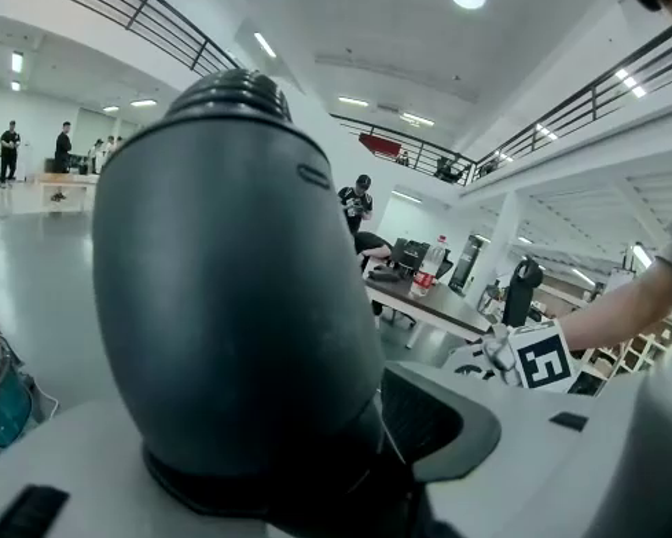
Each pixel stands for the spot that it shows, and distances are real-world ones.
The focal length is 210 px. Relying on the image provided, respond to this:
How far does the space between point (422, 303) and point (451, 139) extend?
8.866m

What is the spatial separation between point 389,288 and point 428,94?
305.66 inches

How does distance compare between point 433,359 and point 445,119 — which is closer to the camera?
point 433,359

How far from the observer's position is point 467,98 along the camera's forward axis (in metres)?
4.652

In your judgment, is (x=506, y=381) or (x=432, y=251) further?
(x=432, y=251)

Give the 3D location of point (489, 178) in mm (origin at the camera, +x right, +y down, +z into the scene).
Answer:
(2932, -1686, 3258)

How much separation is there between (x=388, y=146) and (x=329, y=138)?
7.483 feet

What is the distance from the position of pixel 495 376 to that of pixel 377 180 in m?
4.172

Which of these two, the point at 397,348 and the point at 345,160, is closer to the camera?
the point at 397,348

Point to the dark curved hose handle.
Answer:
(230, 326)

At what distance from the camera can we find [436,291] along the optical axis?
1.390 metres

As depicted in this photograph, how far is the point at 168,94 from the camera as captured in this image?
2561 mm

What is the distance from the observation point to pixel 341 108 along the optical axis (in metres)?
7.433

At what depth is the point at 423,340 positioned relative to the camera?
2436mm

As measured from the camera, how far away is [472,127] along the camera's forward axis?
5347 mm

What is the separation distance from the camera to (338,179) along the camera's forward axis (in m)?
3.962

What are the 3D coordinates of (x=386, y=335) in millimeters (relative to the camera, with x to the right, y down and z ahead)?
(577, 748, 2278)

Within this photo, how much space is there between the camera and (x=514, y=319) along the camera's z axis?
3.328ft
